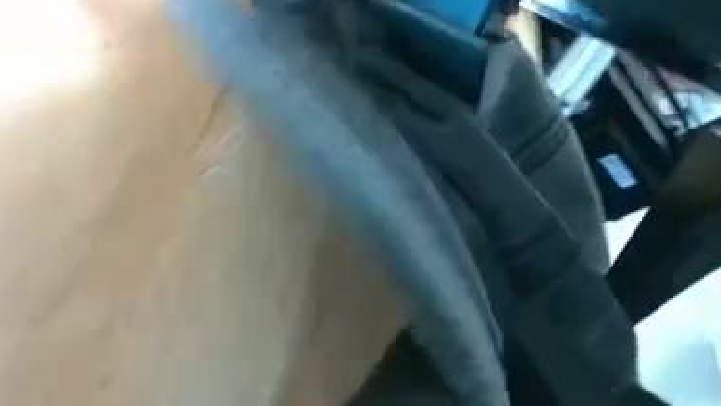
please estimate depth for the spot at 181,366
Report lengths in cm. 14.6 cm, roughly.
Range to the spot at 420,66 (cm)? That's 12.6 cm.
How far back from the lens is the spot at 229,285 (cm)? The depth is 16.4 cm.
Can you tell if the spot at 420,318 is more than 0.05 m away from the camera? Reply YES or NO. YES
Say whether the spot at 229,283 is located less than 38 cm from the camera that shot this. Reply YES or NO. YES
